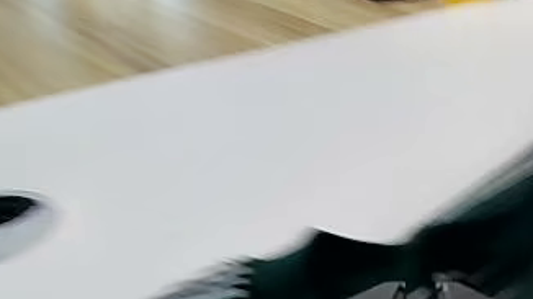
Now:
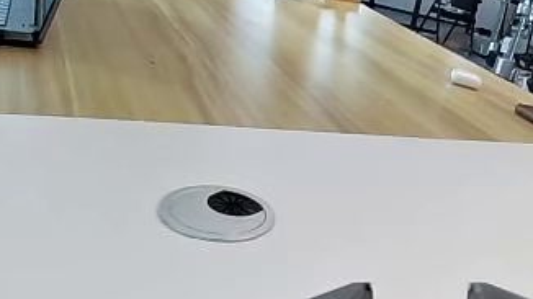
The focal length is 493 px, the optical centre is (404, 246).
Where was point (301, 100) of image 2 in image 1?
[86, 51]
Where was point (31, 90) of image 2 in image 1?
out of view
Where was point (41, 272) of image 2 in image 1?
out of view
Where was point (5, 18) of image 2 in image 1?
out of view
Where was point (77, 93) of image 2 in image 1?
out of view
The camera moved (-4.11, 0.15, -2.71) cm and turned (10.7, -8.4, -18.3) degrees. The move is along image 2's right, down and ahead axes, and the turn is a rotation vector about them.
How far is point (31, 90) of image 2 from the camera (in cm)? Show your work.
Same point in image 1: out of view, so can't triangulate
Depth by eye ≈ 34.3 cm
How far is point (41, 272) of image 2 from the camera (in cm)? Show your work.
Same point in image 1: out of view, so can't triangulate
Depth by eye ≈ 19.9 cm
